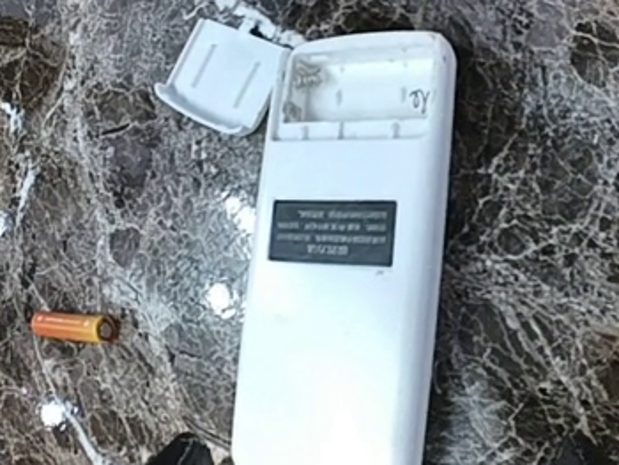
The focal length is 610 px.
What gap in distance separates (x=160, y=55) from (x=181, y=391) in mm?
129

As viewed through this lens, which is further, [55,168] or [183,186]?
[55,168]

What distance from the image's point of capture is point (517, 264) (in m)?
0.152

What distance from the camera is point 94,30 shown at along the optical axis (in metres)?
0.259

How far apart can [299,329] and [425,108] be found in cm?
6.7

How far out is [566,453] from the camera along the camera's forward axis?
9.2 centimetres

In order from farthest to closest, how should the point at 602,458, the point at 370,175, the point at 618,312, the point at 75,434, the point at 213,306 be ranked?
the point at 75,434
the point at 213,306
the point at 370,175
the point at 618,312
the point at 602,458

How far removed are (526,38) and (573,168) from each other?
41mm

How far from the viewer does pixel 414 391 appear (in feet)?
0.480

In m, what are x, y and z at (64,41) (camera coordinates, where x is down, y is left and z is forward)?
(-0.089, 0.122, 0.271)

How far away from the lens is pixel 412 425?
145 mm

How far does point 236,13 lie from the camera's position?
0.705 ft

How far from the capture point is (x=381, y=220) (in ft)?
0.503

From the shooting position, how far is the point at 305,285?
0.161 metres

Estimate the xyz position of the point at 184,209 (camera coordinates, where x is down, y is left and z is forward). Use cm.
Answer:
(-0.8, 4.4, 21.1)

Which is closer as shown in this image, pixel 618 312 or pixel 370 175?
pixel 618 312

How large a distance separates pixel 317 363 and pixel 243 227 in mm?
59

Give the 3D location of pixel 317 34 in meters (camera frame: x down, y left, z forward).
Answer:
(-0.066, -0.002, 0.194)

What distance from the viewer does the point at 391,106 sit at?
0.534 feet

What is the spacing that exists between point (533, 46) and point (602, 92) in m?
0.025

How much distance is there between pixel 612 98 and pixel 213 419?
0.156 m

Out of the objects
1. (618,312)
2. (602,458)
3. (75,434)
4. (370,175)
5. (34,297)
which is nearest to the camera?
(602,458)
